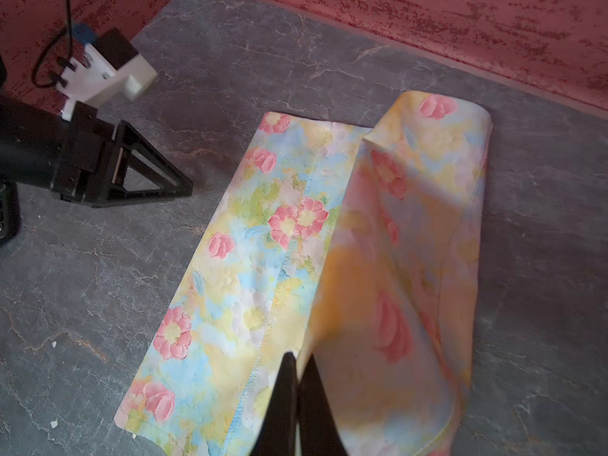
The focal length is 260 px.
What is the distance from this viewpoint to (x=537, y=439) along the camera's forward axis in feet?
0.70

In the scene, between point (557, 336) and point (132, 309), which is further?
point (132, 309)

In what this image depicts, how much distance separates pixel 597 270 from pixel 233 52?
0.51m

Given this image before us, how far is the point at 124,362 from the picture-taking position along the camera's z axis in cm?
28.5

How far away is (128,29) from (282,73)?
0.40 meters

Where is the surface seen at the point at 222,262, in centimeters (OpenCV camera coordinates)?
(-9.4, 3.7, 29.7)

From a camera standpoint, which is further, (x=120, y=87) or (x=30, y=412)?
(x=30, y=412)

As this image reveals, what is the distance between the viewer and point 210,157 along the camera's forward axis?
1.175 feet

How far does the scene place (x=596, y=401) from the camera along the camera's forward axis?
0.704 ft

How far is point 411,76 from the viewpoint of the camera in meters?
0.34

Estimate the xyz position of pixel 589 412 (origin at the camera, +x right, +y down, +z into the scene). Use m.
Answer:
(0.219, 0.132, 0.213)

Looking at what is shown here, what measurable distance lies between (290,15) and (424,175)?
0.34m

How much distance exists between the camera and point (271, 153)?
12.70 inches

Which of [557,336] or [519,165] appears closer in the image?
[557,336]

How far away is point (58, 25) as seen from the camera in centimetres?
43.9

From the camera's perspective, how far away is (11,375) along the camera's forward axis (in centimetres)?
30.2

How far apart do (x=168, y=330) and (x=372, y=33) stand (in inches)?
18.01

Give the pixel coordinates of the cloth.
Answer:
(401, 276)
